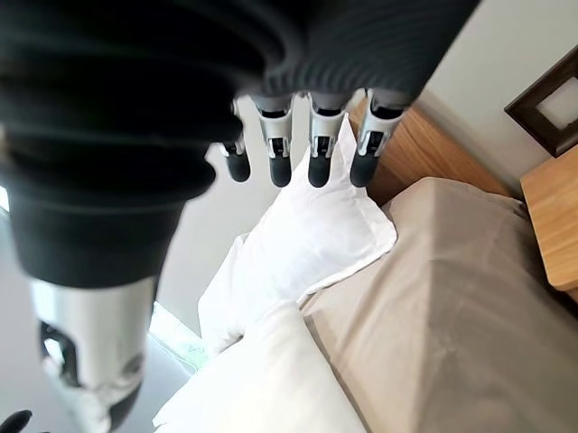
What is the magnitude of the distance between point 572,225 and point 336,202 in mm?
344

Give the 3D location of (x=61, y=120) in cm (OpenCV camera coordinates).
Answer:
(-3.5, -1.8, 4.7)

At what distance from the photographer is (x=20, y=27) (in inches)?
1.63

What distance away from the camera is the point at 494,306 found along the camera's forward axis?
0.346 meters

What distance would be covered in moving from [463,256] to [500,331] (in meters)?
0.102

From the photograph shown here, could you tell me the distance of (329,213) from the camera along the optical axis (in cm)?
56.4

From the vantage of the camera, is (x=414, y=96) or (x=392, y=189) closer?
(x=414, y=96)

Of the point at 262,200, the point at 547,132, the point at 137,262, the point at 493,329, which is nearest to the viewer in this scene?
the point at 137,262

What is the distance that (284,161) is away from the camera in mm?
169

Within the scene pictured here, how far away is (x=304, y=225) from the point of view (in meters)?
0.596

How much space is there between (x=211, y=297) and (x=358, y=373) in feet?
2.434

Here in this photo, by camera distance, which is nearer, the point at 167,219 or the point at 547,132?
the point at 167,219

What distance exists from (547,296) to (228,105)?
537 millimetres

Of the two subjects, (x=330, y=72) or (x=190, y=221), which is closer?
(x=330, y=72)

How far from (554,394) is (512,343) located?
2.26 inches

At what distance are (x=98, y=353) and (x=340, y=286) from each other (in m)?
0.488

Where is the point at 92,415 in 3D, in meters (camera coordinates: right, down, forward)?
(-0.044, 0.045, 0.069)

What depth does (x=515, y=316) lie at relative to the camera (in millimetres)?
348

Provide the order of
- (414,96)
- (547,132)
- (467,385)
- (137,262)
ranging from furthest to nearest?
(547,132) → (467,385) → (414,96) → (137,262)

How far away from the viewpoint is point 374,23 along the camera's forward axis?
58 mm

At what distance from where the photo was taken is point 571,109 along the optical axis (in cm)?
47.8

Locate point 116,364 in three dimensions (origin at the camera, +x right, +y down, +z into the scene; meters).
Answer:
(-0.037, 0.031, 0.066)

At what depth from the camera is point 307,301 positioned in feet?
1.969
